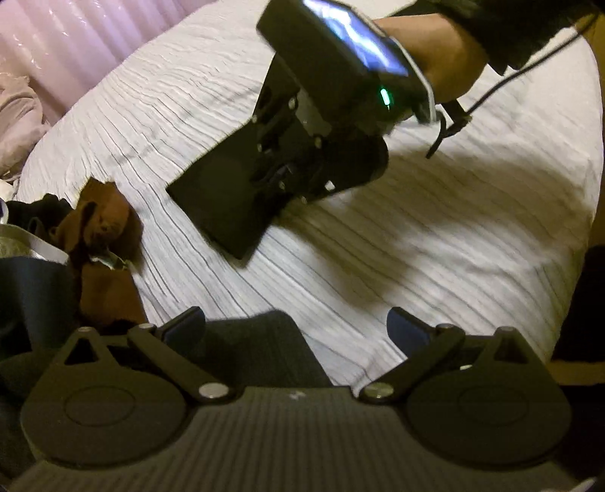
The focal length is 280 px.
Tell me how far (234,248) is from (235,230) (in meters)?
0.020

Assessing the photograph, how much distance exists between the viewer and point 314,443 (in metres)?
0.046

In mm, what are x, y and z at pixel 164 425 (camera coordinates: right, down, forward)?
(-30, 35, 46)

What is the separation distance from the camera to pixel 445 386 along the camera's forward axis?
59 mm

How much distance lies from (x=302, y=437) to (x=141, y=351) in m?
0.059

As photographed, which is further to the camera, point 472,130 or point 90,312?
point 472,130

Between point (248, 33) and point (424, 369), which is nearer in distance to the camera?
point (424, 369)

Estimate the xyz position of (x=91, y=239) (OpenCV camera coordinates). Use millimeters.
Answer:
(-210, -16, 217)

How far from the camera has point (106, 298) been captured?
22.6cm

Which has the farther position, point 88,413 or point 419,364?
point 419,364

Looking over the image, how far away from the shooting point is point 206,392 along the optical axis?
0.060 meters

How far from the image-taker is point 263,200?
290 mm

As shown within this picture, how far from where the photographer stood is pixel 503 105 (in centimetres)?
29.0

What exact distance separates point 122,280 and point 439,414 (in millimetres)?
296

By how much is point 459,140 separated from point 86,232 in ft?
1.400

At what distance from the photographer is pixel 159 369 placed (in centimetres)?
6.9

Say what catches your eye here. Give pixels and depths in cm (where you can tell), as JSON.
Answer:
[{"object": "dark grey cloth", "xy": [261, 348]}, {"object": "white ribbed bedspread", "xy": [416, 246]}, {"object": "brown garment", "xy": [106, 227], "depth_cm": 22.9}, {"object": "black garment", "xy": [223, 193]}]

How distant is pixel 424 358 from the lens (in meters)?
0.076
